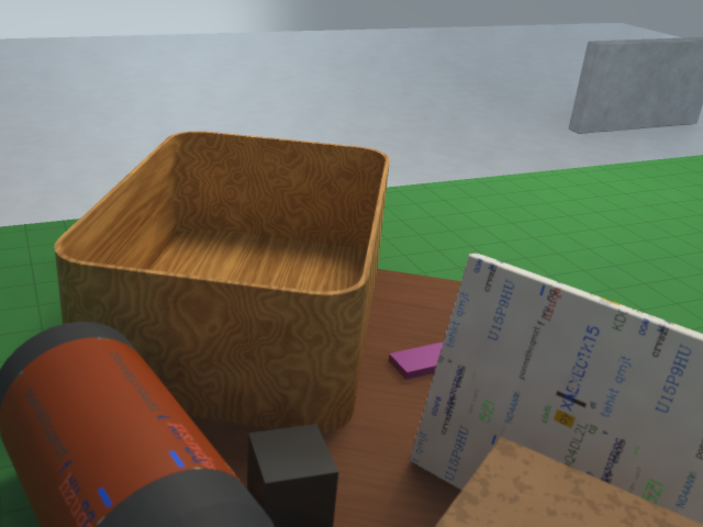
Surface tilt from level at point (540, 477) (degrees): 0 degrees
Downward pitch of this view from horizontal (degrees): 27 degrees
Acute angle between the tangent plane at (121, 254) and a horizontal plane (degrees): 90 degrees
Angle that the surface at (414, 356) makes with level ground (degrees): 0 degrees
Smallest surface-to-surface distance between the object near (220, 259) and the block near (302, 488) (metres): 0.030 metres
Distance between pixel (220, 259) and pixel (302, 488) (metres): 0.255 metres
